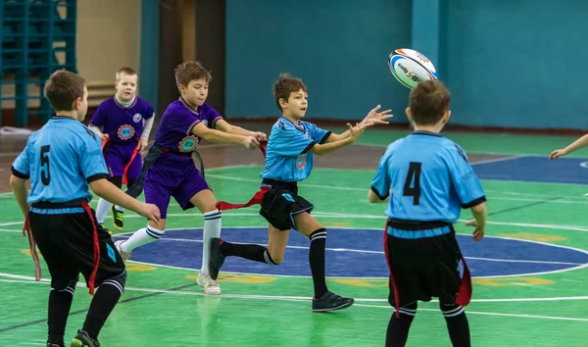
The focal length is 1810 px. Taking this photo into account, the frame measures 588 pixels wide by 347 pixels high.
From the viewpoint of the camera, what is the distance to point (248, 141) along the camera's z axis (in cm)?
1336

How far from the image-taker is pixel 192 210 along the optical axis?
2268cm

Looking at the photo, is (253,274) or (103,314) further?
(253,274)

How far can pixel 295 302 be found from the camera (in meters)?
14.0

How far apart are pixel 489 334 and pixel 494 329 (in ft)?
0.79

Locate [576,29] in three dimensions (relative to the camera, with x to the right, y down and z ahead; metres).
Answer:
(6.48, -3.29, 41.44)

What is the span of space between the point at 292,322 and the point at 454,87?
3163 centimetres

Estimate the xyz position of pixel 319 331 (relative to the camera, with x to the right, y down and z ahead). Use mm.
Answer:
(178, 1087, 12412)

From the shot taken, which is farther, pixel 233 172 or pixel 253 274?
pixel 233 172

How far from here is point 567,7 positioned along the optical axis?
136ft

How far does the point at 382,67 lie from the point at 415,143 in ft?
118

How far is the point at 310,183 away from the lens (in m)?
27.2

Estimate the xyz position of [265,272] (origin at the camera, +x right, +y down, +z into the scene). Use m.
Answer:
(-0.26, 0.88, 16.02)

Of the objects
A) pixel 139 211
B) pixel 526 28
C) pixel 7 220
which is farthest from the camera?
pixel 526 28

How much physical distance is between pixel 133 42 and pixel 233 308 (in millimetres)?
34554

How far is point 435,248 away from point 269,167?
4.25 metres

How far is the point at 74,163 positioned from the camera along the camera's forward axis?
34.8 ft

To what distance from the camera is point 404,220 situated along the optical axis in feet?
32.0

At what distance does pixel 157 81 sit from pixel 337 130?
7241 millimetres

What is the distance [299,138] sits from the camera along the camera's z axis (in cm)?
1350

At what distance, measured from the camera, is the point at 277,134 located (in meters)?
13.6

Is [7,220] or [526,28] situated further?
[526,28]

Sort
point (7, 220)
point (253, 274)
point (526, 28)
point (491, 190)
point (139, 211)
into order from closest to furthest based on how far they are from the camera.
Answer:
point (139, 211) < point (253, 274) < point (7, 220) < point (491, 190) < point (526, 28)
